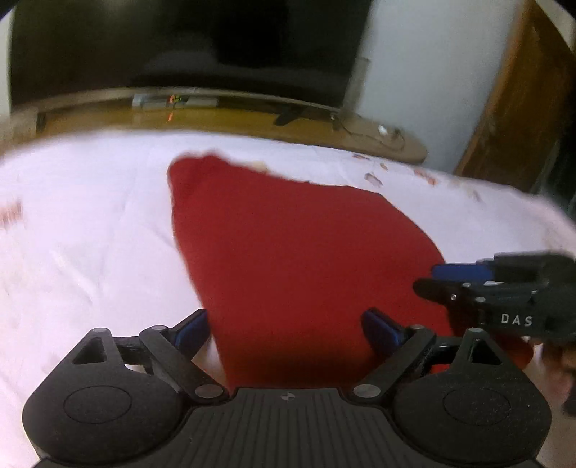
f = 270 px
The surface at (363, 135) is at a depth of 79.0 centimetres.
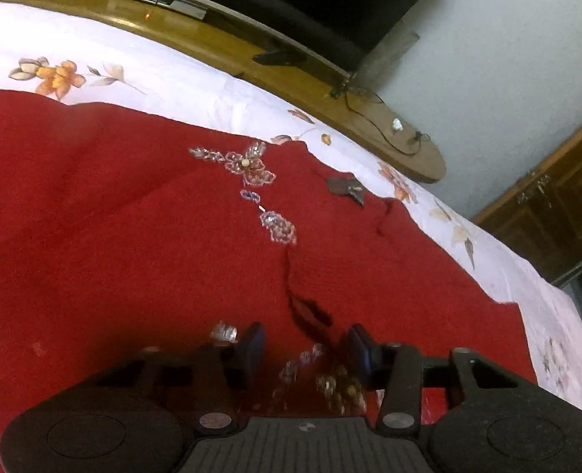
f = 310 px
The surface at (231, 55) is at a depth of 55.3 centimetres.
